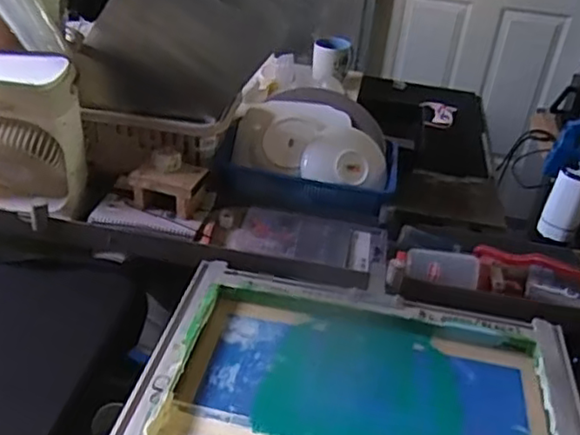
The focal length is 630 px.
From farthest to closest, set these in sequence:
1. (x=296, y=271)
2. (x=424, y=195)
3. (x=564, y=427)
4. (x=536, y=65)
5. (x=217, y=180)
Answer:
1. (x=536, y=65)
2. (x=424, y=195)
3. (x=217, y=180)
4. (x=296, y=271)
5. (x=564, y=427)

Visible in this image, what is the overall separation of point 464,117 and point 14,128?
1.061 m

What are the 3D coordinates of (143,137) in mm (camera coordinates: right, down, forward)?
(-257, -142, 1119)

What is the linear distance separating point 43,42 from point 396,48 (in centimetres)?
178.7

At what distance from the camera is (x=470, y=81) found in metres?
2.598

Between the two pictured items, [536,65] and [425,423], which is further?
[536,65]

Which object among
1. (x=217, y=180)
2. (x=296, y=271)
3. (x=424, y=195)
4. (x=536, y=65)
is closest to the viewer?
(x=296, y=271)

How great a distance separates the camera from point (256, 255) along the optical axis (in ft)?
3.307

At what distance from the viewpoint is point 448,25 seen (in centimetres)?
250.9

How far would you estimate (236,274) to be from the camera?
960mm

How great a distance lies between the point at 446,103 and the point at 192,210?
848 millimetres

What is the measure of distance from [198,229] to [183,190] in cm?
6.8

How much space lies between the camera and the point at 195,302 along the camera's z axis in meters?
0.892

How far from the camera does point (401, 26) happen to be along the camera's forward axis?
2.517 meters

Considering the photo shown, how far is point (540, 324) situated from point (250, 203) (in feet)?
1.666

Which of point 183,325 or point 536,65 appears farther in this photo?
point 536,65

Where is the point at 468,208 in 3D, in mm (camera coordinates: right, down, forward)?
(365, -19, 1278)

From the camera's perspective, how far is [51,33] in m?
1.026

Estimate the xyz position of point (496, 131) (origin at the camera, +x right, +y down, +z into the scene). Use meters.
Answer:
(0.883, -0.365, 2.659)

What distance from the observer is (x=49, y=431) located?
0.730 meters

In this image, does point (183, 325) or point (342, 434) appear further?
point (183, 325)

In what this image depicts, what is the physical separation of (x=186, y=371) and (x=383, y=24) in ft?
6.625

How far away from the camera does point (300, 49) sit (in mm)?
2612
